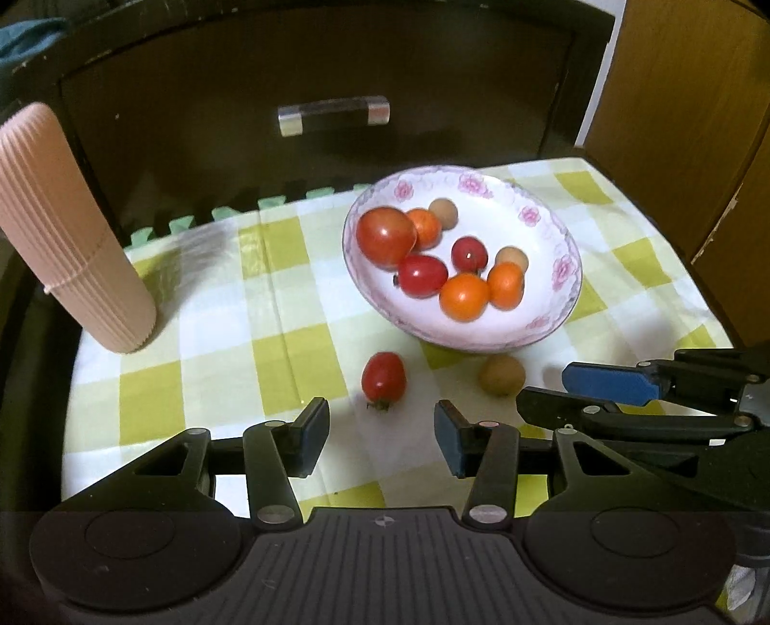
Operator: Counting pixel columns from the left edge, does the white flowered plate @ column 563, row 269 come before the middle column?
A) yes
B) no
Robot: B
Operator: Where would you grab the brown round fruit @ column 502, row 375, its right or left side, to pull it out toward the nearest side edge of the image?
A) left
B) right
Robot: B
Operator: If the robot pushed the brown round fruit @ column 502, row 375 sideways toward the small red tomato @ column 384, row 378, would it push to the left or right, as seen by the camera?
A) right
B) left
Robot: B
